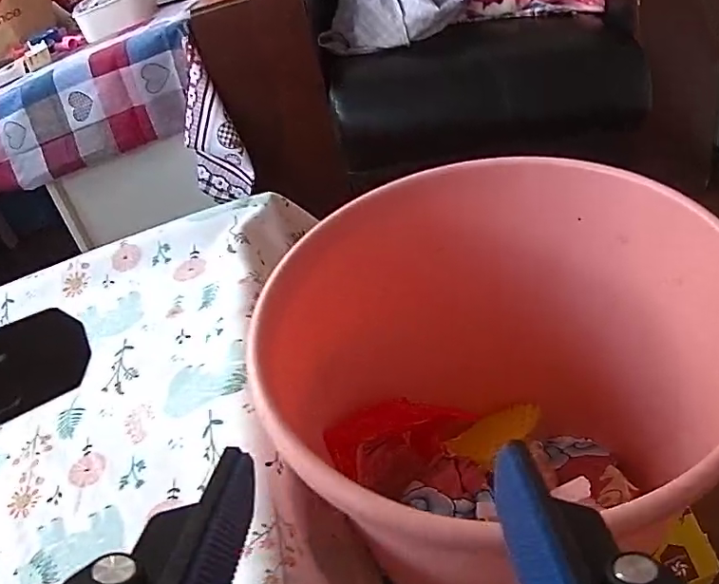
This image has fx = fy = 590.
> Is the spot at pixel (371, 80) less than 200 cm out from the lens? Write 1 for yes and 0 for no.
1
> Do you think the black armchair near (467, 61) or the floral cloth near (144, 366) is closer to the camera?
The floral cloth.
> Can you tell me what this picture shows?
It shows a gripper held over a round bin with some wrappers in it, beside a table with a patterned cover.
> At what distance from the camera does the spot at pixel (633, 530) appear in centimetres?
15.0 cm.
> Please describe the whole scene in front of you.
Two gripper fingers reach in from the bottom of the view, next to a pink bin with colourful wrappers at the bottom. To the left is a table covered with a white cloth printed with flowers and animals, with a dark flat object lying on it. Behind are a dark, shiny seat with fabric on it and another surface draped in a checked cloth with hearts.
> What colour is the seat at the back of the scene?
Glossy black
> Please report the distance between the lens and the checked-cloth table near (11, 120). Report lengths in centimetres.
91.7 cm.
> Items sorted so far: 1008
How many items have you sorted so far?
I have sorted 1008 items so far.
